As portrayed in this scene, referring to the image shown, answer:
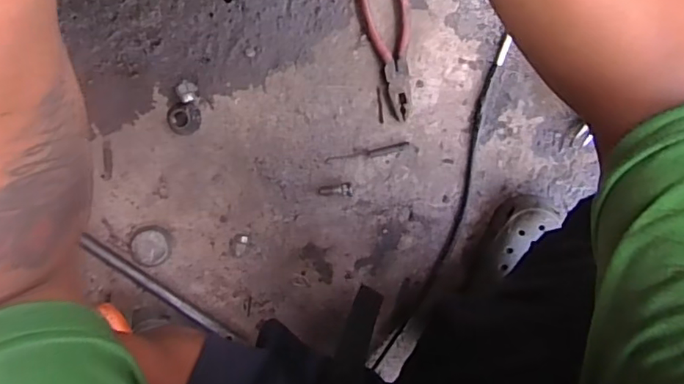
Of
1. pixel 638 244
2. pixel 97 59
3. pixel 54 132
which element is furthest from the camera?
pixel 97 59

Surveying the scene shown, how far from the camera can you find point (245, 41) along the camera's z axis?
2.156ft

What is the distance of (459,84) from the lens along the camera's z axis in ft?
2.23

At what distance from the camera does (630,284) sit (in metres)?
0.25

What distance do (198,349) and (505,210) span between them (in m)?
0.46

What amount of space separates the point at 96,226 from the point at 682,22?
0.65 m

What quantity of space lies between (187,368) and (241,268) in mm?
353

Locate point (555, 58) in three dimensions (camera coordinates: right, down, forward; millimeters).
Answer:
(115, -72, 292)

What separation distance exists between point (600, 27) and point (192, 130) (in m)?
0.52

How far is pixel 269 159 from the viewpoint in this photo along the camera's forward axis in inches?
26.92

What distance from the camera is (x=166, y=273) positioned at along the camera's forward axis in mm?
703

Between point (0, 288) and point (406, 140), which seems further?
point (406, 140)

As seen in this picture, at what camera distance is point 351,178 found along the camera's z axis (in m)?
0.69

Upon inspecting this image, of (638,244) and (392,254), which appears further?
(392,254)

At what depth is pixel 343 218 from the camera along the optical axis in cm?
69.8

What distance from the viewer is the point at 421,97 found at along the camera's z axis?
2.232ft

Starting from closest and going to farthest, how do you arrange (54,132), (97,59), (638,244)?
(54,132) → (638,244) → (97,59)

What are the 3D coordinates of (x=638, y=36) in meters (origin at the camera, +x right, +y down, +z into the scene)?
(0.140, -0.074, 0.257)

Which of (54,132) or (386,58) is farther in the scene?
(386,58)

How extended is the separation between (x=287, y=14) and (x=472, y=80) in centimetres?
24.3

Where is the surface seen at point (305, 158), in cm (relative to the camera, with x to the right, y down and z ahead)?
(-4.6, -4.2, 68.5)

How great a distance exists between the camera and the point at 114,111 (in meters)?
0.67

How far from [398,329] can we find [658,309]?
0.51 m
